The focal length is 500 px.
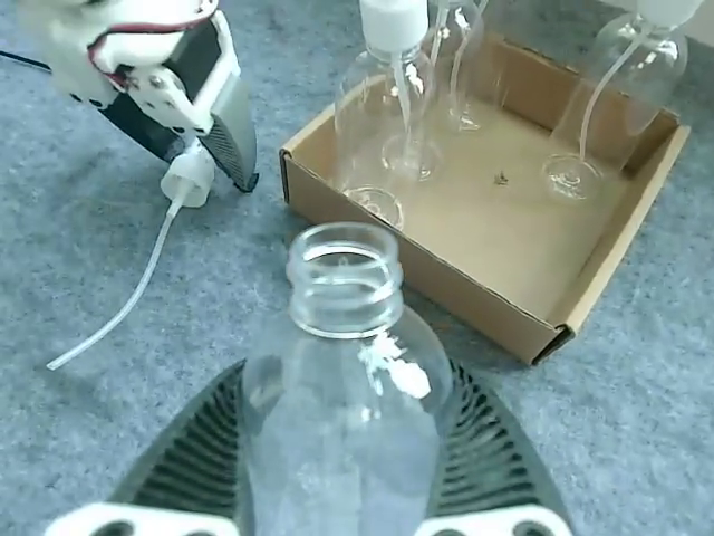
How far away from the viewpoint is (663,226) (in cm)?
28.1

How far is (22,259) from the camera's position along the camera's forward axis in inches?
9.44

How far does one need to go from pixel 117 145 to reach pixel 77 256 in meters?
0.074

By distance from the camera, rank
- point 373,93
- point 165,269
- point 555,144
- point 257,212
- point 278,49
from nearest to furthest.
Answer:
1. point 373,93
2. point 165,269
3. point 257,212
4. point 555,144
5. point 278,49

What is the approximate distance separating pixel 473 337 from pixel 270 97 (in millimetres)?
193

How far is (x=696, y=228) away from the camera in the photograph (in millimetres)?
281

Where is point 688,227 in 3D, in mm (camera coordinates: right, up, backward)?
(178, 23, -281)

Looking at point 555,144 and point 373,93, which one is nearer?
point 373,93

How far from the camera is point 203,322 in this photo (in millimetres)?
230

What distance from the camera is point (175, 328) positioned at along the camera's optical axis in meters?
0.227

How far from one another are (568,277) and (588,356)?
42 mm

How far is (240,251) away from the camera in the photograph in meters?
0.251

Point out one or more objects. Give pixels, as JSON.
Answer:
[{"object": "uncapped clear bottle", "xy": [340, 391]}]

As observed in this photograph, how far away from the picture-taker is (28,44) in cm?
32.5

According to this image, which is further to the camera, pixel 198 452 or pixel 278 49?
pixel 278 49

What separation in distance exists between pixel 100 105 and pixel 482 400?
202mm

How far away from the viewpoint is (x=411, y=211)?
0.271m

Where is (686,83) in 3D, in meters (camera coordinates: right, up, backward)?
(0.221, 0.129, -0.351)
